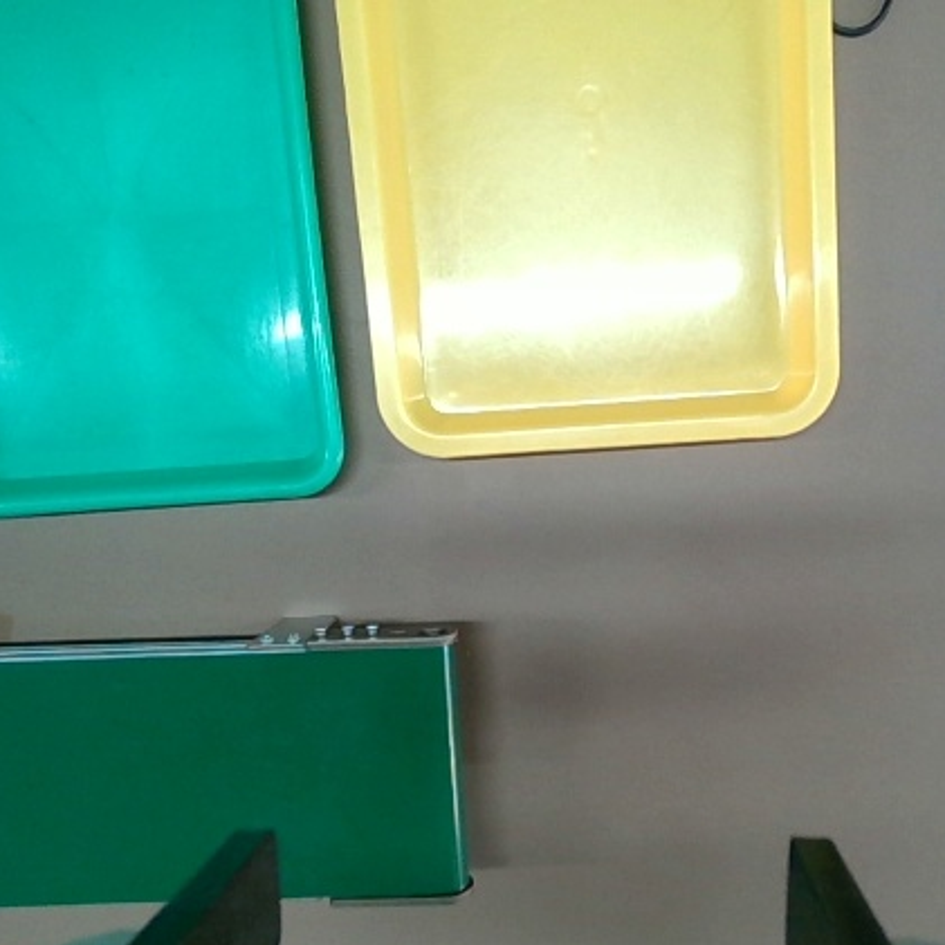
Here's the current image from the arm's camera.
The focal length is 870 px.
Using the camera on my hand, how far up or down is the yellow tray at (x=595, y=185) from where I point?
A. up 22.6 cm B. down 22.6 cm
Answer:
A.
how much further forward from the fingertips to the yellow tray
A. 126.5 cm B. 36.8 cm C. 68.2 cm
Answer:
B.
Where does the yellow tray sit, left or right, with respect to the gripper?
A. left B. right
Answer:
B.
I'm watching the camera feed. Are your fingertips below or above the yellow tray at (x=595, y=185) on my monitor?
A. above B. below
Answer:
B.
